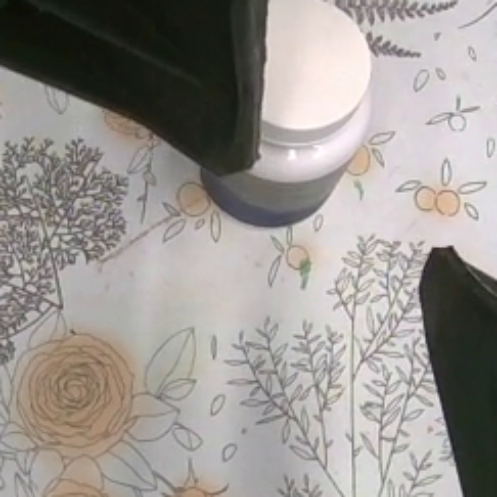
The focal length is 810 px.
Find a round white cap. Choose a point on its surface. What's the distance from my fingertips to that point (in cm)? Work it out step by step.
Where the fingertips would meet: pixel (197, 276), depth ≈ 14.9 cm
Round white cap: pixel (320, 60), depth ≈ 20.9 cm
Forward = object depth − fingertip depth = 20.9 − 14.9 = 6.0 cm
Right of the fingertips ≈ 3.1 cm
Down from the fingertips ≈ -4.8 cm
Straight-line distance = √(forward² + right² + down²) = √(6.0² + 3.1² + (-4.8)²) = 8.3 cm
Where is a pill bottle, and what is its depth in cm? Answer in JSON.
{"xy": [315, 111], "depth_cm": 20.5}
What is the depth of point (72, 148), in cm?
29.2
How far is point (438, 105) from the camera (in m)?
0.30
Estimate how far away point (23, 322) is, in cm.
27.3
